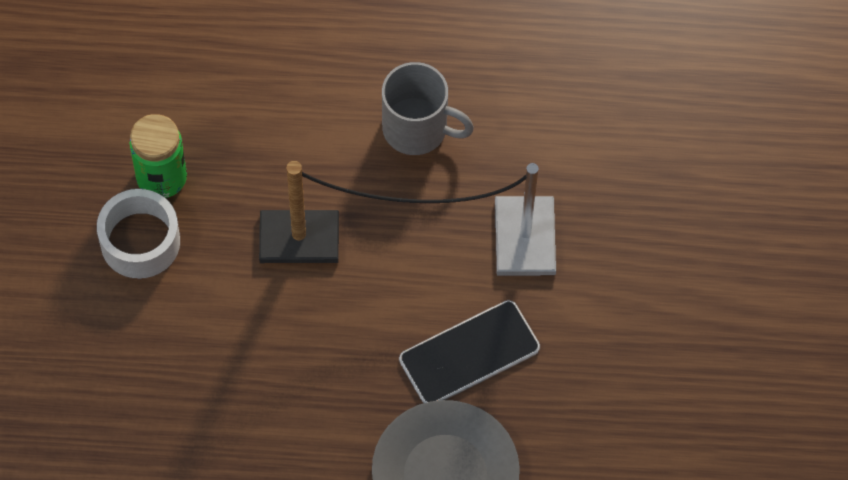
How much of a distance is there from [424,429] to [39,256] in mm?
509

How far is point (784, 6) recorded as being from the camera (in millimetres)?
3422

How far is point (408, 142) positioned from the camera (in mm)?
3302

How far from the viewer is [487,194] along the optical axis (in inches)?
124.94

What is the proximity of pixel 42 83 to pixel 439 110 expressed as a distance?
0.500 metres

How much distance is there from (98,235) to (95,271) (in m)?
0.055

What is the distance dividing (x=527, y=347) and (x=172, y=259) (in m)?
0.435

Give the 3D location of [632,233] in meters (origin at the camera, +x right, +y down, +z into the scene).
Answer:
(0.250, -0.008, 3.291)

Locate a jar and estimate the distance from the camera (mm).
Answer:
[158,155], 3201 mm

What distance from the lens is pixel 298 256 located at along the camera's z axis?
325.8 cm

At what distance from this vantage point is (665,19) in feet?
11.197

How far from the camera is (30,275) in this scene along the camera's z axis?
3.260 meters

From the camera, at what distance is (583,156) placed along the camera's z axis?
333.3 cm

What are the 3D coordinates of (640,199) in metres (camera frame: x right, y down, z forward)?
(0.261, -0.049, 3.310)

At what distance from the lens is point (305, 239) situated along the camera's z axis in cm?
326.7
